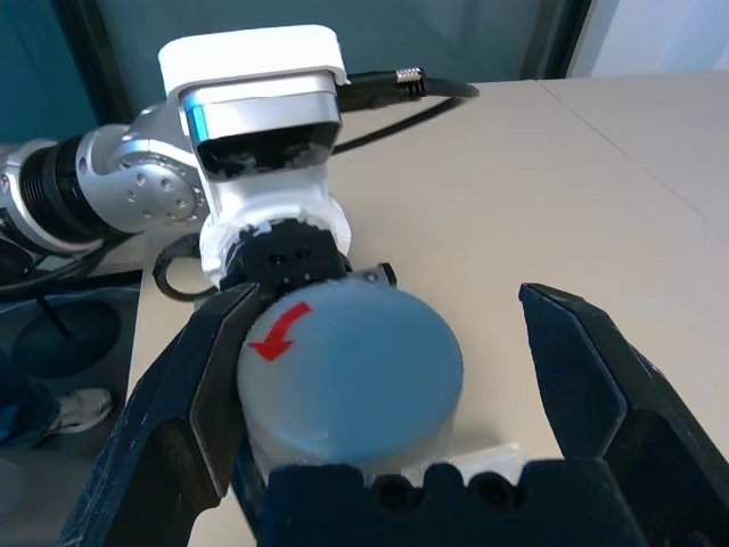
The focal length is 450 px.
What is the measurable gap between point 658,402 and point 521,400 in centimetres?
23.5

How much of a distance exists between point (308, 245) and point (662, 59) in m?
1.70

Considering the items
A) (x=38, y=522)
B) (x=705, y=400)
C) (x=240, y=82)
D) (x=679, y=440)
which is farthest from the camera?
(x=38, y=522)

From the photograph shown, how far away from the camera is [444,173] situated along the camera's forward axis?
516 mm

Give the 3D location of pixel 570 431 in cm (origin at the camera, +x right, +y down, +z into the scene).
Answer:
(4.4, 3.3, 9.4)

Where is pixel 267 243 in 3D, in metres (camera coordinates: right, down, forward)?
(-0.036, -0.012, 0.176)

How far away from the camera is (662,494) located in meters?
0.07

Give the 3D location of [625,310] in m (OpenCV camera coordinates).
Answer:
(0.213, 0.030, 0.355)

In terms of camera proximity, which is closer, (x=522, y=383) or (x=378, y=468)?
(x=378, y=468)

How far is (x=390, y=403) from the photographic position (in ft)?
0.31

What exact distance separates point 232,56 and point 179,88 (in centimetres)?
2.1

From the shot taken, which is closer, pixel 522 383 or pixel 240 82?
pixel 240 82

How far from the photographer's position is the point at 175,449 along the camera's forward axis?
2.90 inches

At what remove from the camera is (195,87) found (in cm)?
14.8

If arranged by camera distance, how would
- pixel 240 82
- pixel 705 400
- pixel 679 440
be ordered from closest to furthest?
1. pixel 679 440
2. pixel 240 82
3. pixel 705 400

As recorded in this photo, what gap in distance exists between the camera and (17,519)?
0.40 meters

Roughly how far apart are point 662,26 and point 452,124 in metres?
1.20

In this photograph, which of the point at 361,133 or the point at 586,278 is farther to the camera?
the point at 361,133

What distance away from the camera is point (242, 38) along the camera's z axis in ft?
0.48

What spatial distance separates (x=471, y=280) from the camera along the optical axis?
38.0 cm

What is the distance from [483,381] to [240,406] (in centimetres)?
24.0

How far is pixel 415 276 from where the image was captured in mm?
383

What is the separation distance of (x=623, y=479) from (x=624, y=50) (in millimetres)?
1713
